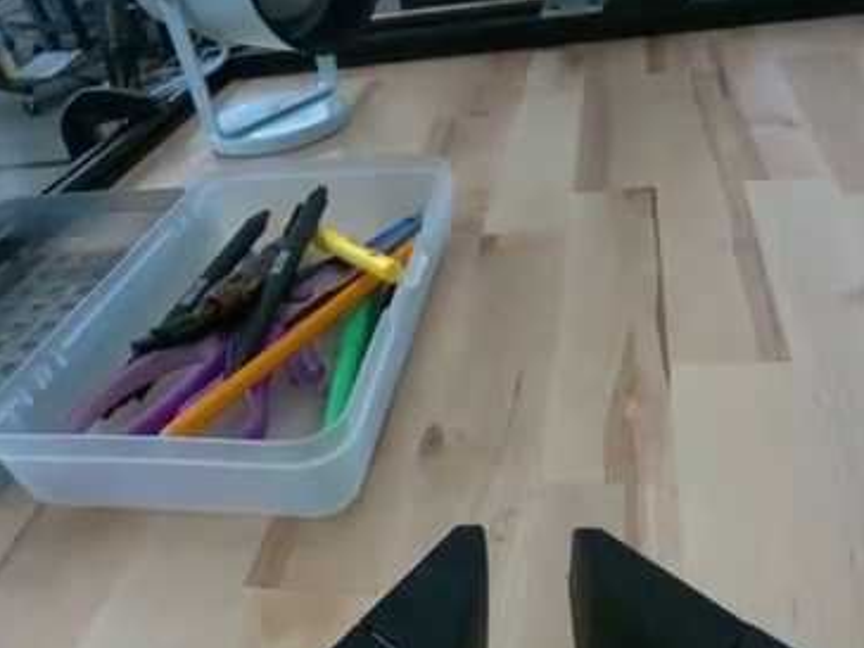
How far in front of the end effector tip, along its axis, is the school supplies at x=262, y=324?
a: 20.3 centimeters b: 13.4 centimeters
a
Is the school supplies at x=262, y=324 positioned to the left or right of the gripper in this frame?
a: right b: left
b
